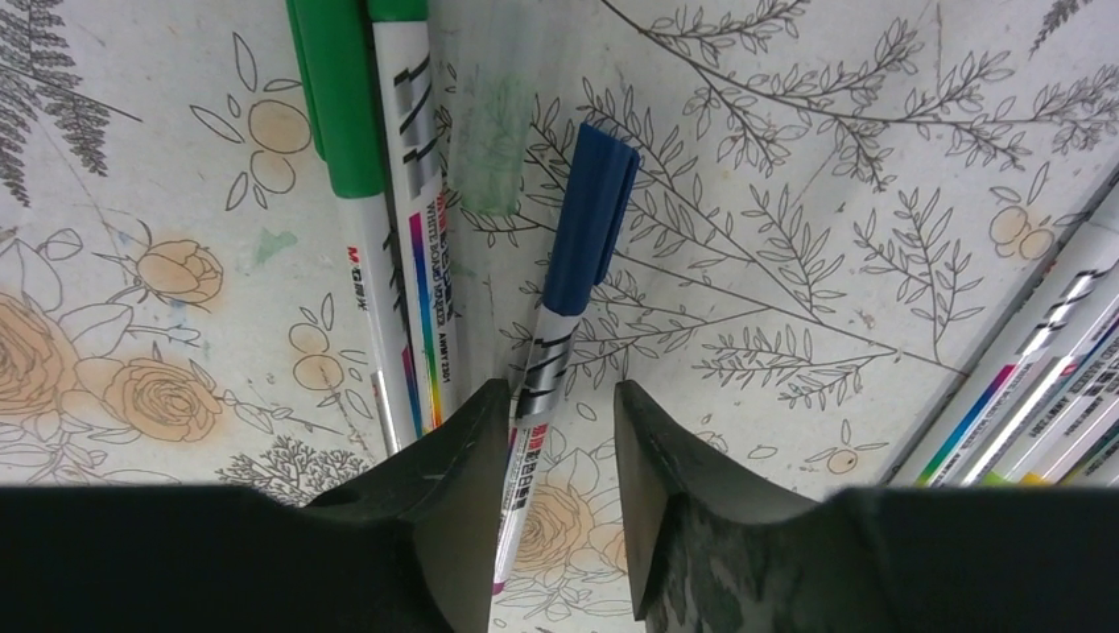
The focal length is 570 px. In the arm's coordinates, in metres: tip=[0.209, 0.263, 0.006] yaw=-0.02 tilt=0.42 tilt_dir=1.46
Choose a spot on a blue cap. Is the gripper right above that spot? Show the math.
Blue cap: pixel (603, 164)
Spot straight below the gripper: (561, 392)
Gap right in the image ≈ 0.009 m
Gap up in the image ≈ 0.060 m
Image right, in the arm's axes = (cos(yaw), sin(yaw)) = (cos(-0.02), sin(-0.02)) = (1.000, -0.020)
Image up, in the arm's axes = (-sin(yaw), cos(yaw)) = (0.020, 1.000)
Move = gap right × image right + gap up × image up = 0.009 × (1.000, -0.020) + 0.060 × (0.020, 1.000) = (0.010, 0.060) m
New position = tip + move = (0.209, 0.263) + (0.010, 0.060) = (0.219, 0.323) m
Distance to move = √(0.010² + 0.060²) = 0.061 m
Lined up (within 0.02 m)? 0.061 ≥ 0.02, so no
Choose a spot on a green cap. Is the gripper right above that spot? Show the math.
Green cap: pixel (351, 145)
Spot straight below the gripper: (561, 392)
Gap right in the image ≈ -0.041 m
Gap up in the image ≈ 0.065 m
Image right, in the arm's axes = (cos(yaw), sin(yaw)) = (cos(-0.02), sin(-0.02)) = (1.000, -0.020)
Image up, in the arm's axes = (-sin(yaw), cos(yaw)) = (0.020, 1.000)
Move = gap right × image right + gap up × image up = -0.041 × (1.000, -0.020) + 0.065 × (0.020, 1.000) = (-0.040, 0.066) m
New position = tip + move = (0.209, 0.263) + (-0.040, 0.066) = (0.169, 0.329) m
Distance to move = √((-0.040)² + 0.066²) = 0.077 m
Lined up (within 0.02 m)? 0.077 ≥ 0.02, so no
